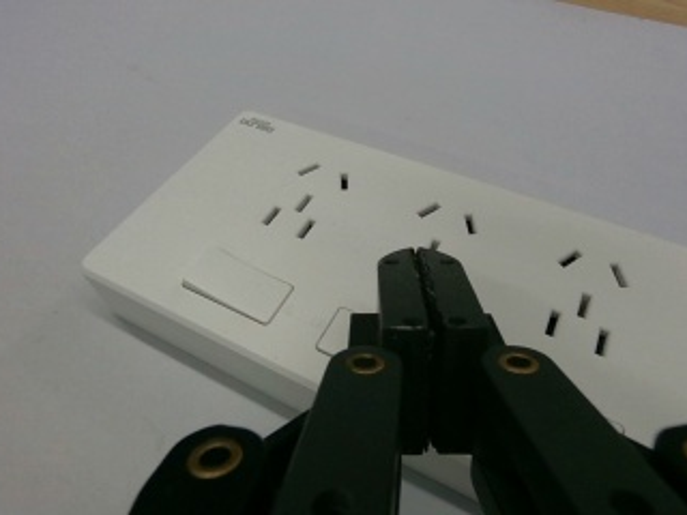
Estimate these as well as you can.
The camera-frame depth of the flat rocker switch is 12.9 centimetres.
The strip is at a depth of 14.6 centimetres.
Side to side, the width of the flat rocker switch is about 1.4 centimetres.
